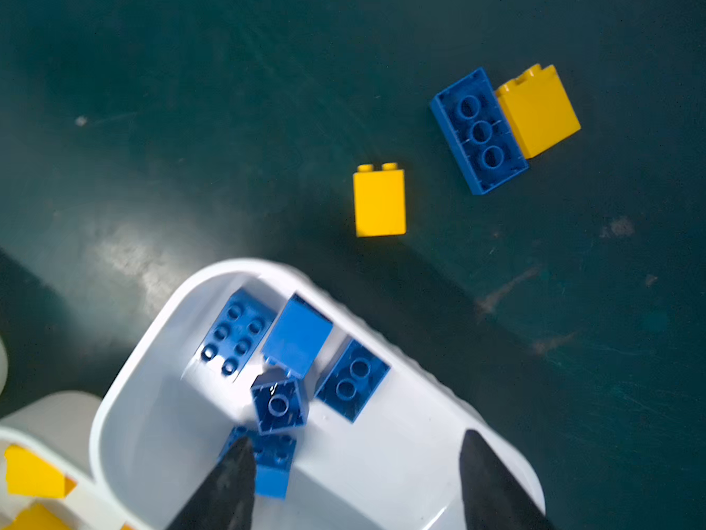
If fog creeps into the image from the top edge, which of the blue brick near (464, 108) or the narrower yellow brick near (37, 478) is swallowed first? -> the blue brick
If this image had been mistakenly mirrored left-to-right, on which side of the blue brick near (464, 108) would the narrower yellow brick near (37, 478) appear, right or left? -> right
Would 'it's to the left of the narrower yellow brick near (37, 478)' be a correct hint for locating the blue brick near (464, 108) in this photo? -> no
